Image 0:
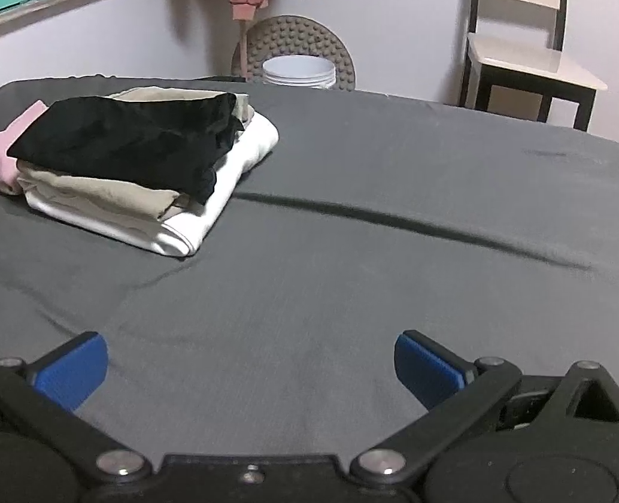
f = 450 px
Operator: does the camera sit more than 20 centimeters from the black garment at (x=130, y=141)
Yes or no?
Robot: Yes.
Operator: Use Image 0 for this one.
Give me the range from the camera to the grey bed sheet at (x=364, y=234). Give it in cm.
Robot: Approximately 36.3 centimeters.
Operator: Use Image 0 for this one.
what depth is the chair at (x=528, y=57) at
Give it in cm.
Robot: Approximately 115.6 centimeters.
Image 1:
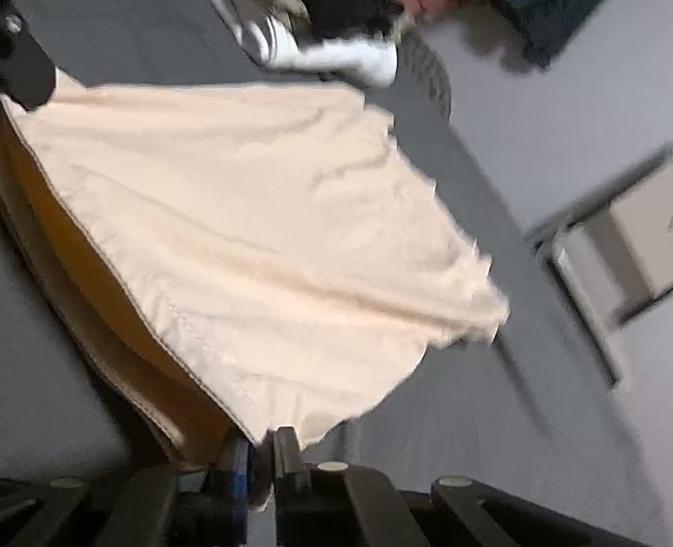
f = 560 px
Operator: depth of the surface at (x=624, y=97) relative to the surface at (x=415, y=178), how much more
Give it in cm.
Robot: Approximately 103.2 centimeters.
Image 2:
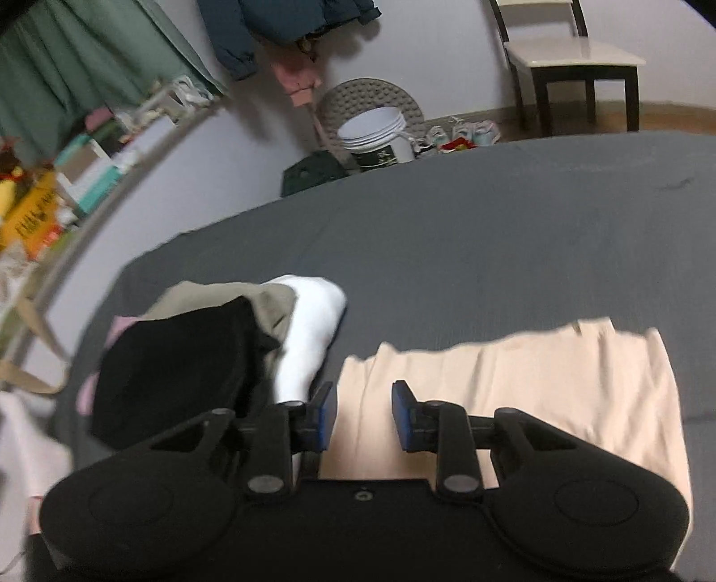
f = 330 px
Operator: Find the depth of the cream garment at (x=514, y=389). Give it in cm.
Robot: Approximately 17.9 centimeters.
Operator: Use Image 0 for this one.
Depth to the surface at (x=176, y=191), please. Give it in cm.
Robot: Approximately 32.3 centimeters.
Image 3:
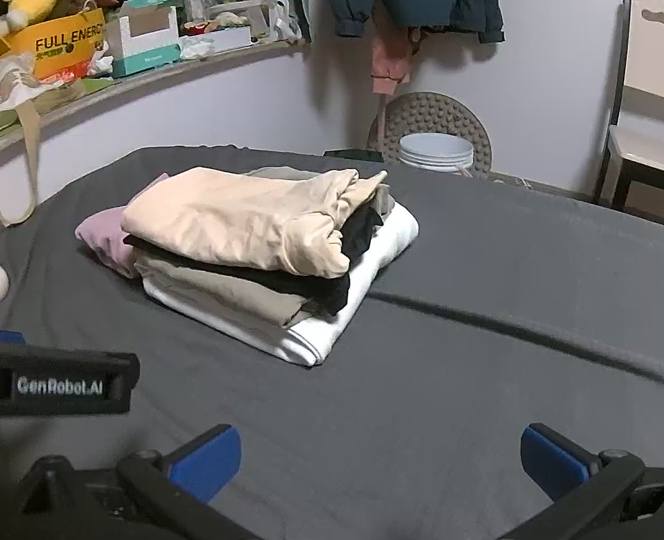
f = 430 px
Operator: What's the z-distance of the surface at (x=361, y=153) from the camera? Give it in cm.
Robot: Approximately 142.5 centimeters.
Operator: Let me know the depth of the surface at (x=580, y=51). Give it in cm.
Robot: Approximately 121.3 centimeters.
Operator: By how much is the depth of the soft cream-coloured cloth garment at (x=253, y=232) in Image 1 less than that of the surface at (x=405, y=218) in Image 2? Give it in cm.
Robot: 4.0 centimeters.
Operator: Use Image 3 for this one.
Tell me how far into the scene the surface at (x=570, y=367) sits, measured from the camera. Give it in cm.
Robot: Approximately 29.7 centimeters.
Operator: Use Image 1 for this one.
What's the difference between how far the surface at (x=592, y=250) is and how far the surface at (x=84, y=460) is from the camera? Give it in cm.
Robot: Approximately 145.9 centimeters.
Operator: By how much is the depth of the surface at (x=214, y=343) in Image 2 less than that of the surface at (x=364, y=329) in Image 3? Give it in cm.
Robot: 15.3 centimeters.
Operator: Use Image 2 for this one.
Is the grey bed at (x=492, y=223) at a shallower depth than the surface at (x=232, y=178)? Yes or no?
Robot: Yes.
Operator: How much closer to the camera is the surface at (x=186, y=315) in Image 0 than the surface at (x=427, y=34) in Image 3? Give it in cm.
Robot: 105.2 centimeters.
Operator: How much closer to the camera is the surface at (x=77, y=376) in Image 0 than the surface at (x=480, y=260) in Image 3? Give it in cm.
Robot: 31.6 centimeters.
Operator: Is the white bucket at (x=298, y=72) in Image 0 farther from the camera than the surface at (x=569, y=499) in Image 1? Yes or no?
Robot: Yes.
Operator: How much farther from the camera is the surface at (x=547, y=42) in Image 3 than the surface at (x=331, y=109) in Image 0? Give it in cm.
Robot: 70.9 centimeters.
